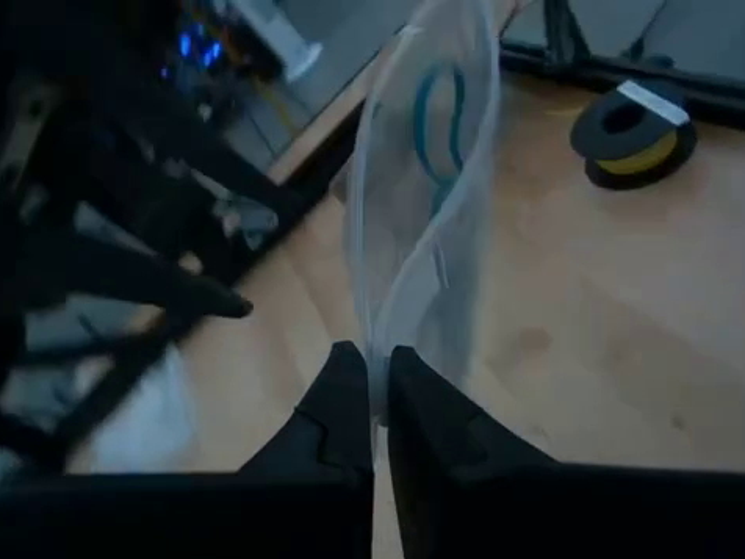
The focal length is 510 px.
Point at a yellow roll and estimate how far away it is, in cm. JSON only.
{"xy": [637, 133], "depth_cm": 32.1}
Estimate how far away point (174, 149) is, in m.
0.130
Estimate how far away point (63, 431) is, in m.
0.708
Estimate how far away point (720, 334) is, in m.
0.259
